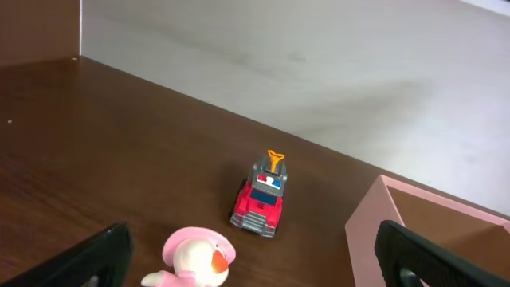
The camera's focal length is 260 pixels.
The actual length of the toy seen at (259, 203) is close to 4.2 inches.
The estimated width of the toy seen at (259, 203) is 2.1 inches.
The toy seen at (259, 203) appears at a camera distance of 12.3 inches.
